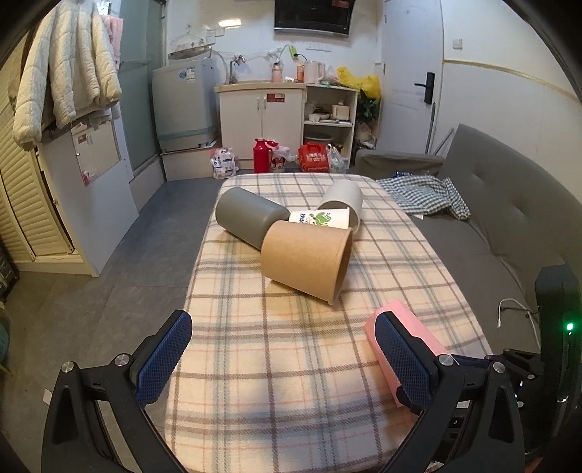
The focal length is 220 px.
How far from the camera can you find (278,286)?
0.282 m

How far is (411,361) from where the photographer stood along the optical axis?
0.069 m

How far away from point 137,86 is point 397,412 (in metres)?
2.098

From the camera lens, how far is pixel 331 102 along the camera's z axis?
176.5 cm

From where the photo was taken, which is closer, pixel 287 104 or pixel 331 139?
pixel 287 104

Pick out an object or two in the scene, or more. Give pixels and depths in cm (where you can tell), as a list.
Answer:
- grey sofa (509,226)
- dark grey cup (247,218): 30.2 cm
- pink cup (417,322): 17.3 cm
- pale grey cup (344,198): 31.9 cm
- white printed cup (322,218): 29.3 cm
- brown paper cup (307,264): 22.3 cm

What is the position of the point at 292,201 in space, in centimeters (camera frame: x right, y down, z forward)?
(2.0, -9.6, 44.7)

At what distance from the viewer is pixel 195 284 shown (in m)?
0.278

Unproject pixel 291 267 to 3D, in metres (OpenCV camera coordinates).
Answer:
(0.010, 0.019, 0.233)

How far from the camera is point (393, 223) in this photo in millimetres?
396

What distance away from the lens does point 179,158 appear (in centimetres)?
172.3

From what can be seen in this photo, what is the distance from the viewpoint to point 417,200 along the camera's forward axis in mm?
846

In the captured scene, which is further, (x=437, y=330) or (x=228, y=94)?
(x=228, y=94)

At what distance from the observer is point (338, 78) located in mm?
1604

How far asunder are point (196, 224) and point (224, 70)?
158.1cm

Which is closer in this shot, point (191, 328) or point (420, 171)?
point (191, 328)

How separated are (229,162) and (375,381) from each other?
187.8 cm

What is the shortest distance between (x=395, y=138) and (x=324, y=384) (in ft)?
6.650
